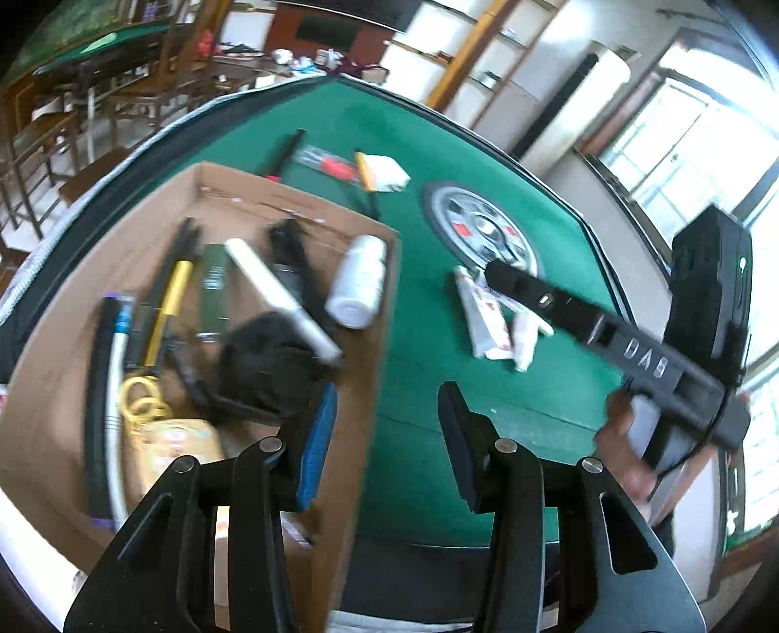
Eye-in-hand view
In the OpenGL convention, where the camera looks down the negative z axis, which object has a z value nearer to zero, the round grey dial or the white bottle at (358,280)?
the white bottle
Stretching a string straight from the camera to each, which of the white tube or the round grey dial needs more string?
the round grey dial
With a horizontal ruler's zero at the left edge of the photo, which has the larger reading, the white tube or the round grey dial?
the round grey dial
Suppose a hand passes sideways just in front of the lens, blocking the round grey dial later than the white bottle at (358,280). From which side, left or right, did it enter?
left
